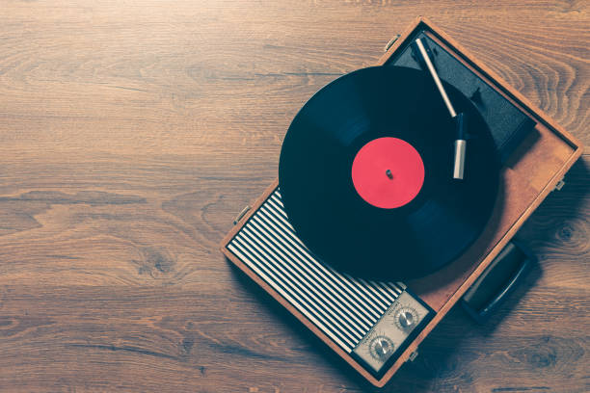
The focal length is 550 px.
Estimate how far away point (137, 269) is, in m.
0.94
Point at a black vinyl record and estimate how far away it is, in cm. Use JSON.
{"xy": [340, 194], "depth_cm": 74.6}
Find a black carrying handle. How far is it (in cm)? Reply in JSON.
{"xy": [496, 281], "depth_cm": 85.2}
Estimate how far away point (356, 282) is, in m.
0.75
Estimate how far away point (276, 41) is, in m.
0.96
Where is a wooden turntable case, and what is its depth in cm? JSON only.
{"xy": [507, 213], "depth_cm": 74.9}
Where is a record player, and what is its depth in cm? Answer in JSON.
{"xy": [400, 199], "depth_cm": 75.0}
